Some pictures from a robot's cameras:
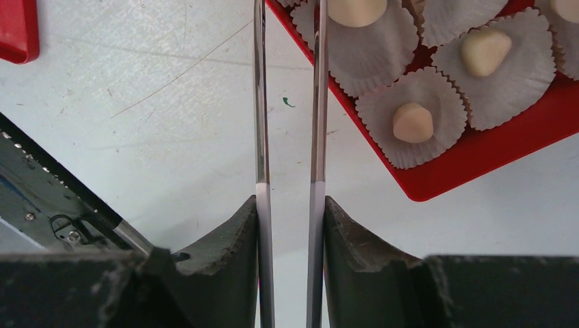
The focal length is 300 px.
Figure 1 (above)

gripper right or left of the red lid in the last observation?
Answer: Right.
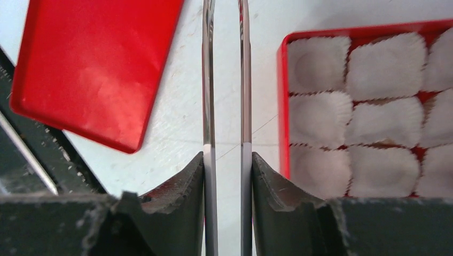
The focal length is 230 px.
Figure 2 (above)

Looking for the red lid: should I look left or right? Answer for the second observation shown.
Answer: Left.
